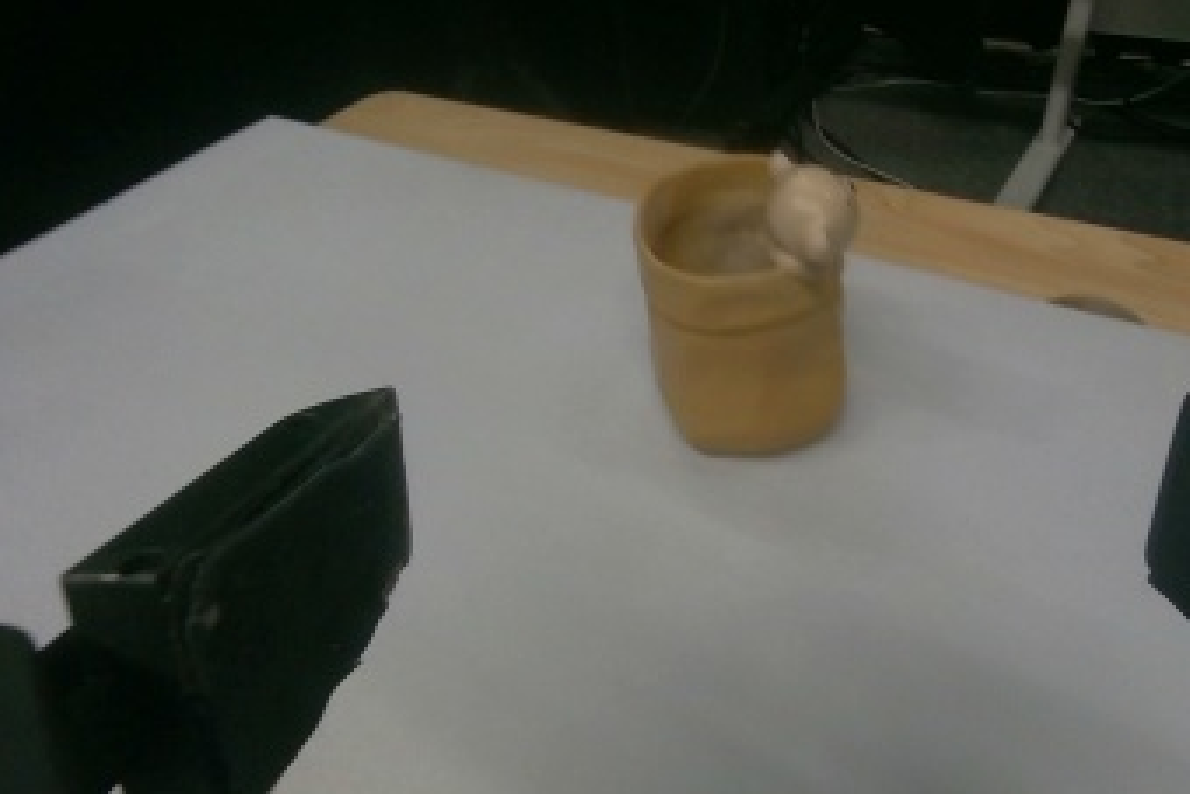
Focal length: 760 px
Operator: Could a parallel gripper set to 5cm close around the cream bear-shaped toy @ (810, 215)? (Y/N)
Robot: Y
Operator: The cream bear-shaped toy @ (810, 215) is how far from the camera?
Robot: 21.7cm
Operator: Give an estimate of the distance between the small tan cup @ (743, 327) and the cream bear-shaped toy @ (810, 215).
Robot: 4.1cm
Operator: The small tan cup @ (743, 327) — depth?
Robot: 23.7cm
